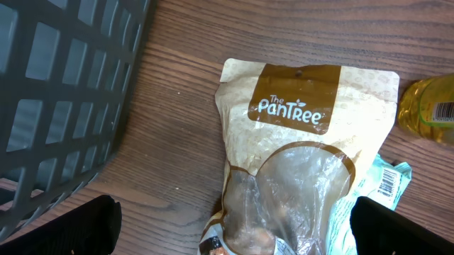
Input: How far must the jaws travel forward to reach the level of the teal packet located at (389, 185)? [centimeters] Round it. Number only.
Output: 10
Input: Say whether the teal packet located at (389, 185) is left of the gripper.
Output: No
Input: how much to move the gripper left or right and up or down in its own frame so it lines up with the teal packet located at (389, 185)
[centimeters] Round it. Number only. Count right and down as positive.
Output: (15, 7)
